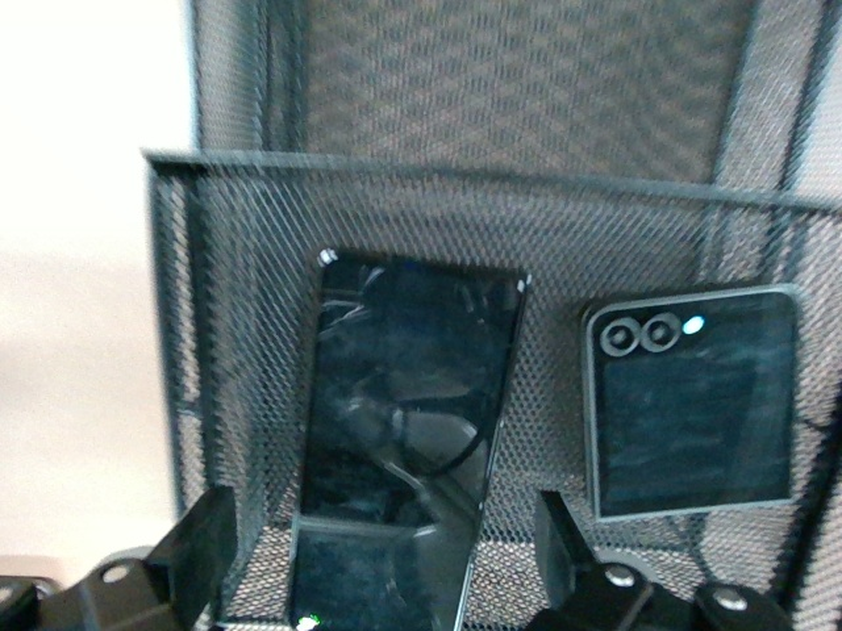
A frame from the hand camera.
More than 6 in wide: is that true of the squarish black phone? Yes or no?

No.

